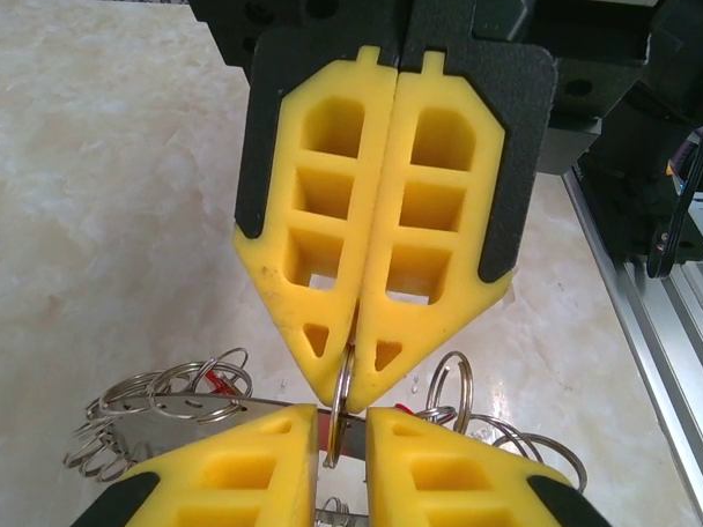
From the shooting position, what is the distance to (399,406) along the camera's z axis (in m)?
0.250

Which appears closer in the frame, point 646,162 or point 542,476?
point 542,476

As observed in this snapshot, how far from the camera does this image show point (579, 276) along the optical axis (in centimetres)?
31.5

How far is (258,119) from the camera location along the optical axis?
0.083 m

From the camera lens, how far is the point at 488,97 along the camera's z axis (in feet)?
0.254

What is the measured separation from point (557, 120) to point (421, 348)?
75 millimetres

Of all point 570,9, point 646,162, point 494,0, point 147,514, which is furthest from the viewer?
point 646,162

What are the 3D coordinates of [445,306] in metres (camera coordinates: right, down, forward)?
(0.017, 0.008, 0.082)

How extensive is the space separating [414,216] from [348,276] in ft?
0.060

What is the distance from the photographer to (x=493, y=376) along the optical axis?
0.268m

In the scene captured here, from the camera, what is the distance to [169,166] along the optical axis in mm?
349

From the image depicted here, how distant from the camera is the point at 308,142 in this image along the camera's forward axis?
0.086 metres

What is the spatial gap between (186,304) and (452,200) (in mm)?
235

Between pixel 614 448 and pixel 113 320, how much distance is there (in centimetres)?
29.5

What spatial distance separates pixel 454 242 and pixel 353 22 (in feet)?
0.142

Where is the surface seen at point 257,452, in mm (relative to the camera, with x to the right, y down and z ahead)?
(-15, 30, 71)

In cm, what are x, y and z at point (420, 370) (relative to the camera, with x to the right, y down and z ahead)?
(4.0, 6.2, 26.7)

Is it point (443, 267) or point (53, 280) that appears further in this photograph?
point (53, 280)

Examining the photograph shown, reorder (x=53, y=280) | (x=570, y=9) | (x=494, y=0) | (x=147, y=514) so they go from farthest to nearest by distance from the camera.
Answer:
(x=53, y=280) → (x=570, y=9) → (x=494, y=0) → (x=147, y=514)

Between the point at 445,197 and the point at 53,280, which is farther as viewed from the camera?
the point at 53,280

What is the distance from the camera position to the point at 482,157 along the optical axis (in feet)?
0.258

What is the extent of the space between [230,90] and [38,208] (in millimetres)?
189

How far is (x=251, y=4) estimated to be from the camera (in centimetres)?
9.7
